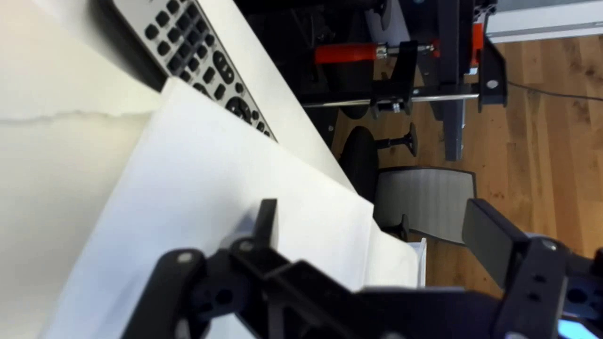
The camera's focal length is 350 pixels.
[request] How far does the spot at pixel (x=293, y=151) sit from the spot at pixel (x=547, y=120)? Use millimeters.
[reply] About 2228 millimeters.
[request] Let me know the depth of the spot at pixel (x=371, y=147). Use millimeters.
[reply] About 1793 millimeters.
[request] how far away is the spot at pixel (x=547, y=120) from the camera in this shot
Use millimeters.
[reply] About 2027 millimeters.
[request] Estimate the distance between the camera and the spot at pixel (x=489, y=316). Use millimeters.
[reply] About 81 millimeters.
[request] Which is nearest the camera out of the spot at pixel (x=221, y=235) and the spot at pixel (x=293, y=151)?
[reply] The spot at pixel (x=221, y=235).
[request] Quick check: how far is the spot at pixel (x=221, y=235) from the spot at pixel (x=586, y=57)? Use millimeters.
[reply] About 2790 millimeters.
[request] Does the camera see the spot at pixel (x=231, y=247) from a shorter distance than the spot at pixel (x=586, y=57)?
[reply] Yes.
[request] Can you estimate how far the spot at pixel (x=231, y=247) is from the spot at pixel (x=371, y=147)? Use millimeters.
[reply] About 1728 millimeters.
